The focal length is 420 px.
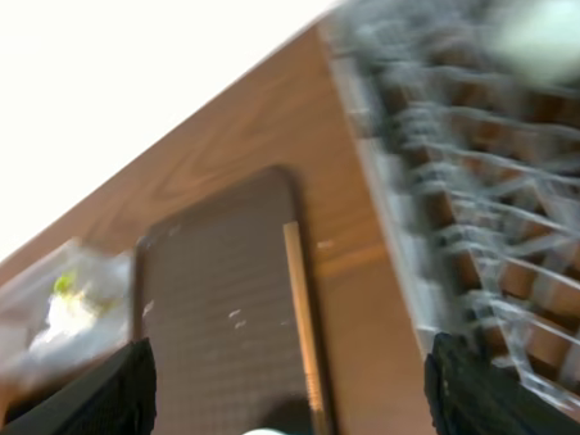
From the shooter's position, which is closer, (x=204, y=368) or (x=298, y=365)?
(x=298, y=365)

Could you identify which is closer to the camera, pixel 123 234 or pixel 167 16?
pixel 167 16

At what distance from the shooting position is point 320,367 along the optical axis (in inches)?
16.58

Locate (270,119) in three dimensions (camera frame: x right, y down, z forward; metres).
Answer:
(-0.027, -0.133, 0.570)

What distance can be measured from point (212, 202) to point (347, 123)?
8.63 inches

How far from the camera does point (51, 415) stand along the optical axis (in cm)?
6.2

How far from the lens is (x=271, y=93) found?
0.583 m

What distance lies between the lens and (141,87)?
611 mm

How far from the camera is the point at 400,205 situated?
33.4 centimetres

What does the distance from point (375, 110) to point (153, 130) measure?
434 millimetres

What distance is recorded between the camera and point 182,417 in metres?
0.508

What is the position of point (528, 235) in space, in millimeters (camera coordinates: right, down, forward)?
(193, 15, 339)

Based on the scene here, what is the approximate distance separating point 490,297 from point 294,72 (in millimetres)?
380

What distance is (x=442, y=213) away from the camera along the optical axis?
0.381 meters

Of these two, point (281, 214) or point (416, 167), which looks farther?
point (281, 214)

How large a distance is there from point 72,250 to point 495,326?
542 millimetres

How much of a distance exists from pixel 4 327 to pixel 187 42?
59.7 cm

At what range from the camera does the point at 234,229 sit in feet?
1.797

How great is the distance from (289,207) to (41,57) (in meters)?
0.380

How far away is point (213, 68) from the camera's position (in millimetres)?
608

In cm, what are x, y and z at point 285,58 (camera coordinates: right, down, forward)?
(-0.7, -22.4, 58.5)

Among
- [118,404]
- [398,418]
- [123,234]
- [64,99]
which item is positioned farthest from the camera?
[123,234]

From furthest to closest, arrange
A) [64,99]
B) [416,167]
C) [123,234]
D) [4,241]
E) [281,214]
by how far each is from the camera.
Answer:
[4,241] > [123,234] > [64,99] > [281,214] > [416,167]
